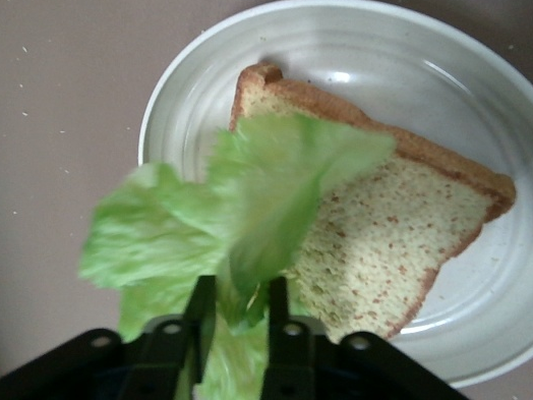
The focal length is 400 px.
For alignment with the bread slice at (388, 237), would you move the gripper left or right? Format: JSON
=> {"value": "right"}
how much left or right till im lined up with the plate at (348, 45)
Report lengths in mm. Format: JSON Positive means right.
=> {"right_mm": 41}
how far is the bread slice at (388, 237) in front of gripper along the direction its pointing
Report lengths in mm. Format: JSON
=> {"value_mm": 9}
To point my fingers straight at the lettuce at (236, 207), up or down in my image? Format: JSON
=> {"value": "up"}
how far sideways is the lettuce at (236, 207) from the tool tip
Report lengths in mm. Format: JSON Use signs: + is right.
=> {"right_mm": -2}
